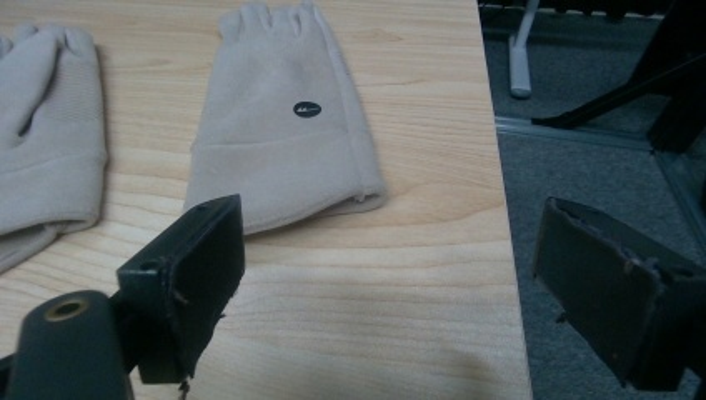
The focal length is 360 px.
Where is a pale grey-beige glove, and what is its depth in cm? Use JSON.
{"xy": [283, 150], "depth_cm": 18.0}
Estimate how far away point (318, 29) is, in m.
0.27
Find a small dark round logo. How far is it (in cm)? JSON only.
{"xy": [307, 109], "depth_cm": 19.7}
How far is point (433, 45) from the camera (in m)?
0.27
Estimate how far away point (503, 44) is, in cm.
162.9
